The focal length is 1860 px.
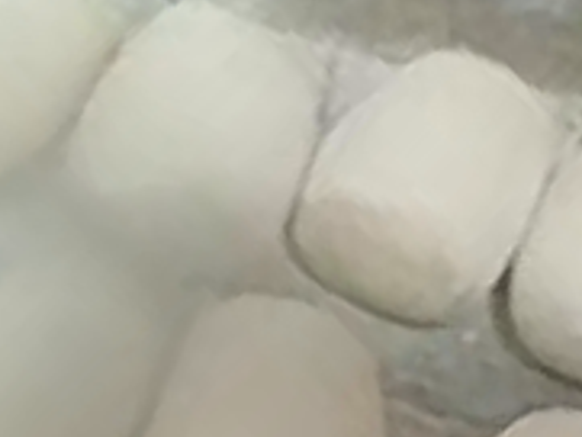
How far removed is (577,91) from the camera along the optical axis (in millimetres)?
463

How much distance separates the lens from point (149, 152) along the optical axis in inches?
16.65

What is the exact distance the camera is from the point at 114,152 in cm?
42.3

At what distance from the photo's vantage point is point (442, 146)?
41.4cm

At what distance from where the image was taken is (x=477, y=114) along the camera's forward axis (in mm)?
420

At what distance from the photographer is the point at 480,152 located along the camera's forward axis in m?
0.416

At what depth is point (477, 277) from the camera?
1.333ft

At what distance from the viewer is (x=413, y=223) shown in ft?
1.329
